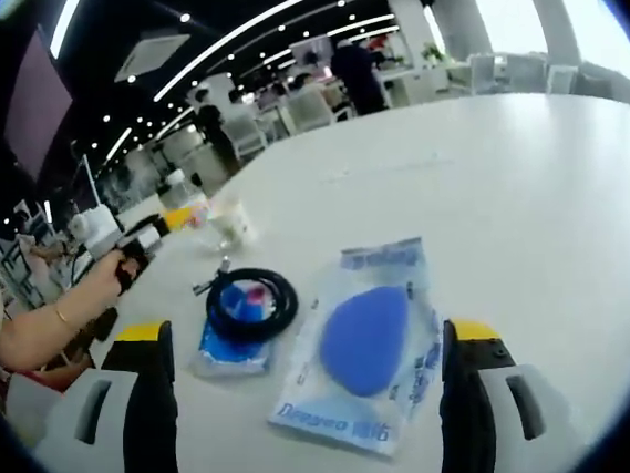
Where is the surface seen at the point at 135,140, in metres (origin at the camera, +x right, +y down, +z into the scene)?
(-3.944, -2.057, 3.725)

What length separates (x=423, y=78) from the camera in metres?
2.168

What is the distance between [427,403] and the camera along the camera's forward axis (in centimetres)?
13.2

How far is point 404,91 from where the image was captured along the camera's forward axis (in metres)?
2.383

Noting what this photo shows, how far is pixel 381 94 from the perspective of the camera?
2223 millimetres

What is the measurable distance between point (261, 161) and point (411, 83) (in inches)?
98.31

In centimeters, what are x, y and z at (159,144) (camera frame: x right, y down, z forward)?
(-348.2, -201.9, 414.4)

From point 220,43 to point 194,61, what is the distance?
2.187 feet

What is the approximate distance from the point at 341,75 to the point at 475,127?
2241 millimetres

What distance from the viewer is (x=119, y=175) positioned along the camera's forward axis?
3.611 m

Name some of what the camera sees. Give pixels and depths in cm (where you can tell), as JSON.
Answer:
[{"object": "black cable coil", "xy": [250, 304]}, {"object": "table", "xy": [522, 182]}, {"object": "small blue packet", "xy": [229, 348], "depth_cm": 21.9}, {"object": "bottle", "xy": [181, 195], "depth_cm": 38.1}, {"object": "blue sponge", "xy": [372, 342], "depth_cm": 18.9}]

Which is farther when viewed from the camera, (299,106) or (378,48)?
(378,48)

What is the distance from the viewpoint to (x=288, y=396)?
0.551 feet

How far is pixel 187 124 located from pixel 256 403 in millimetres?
5696

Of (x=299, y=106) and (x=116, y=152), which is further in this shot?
(x=116, y=152)

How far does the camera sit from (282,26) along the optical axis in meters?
3.559

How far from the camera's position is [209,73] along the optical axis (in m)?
4.179

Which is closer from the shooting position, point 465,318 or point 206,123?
point 465,318
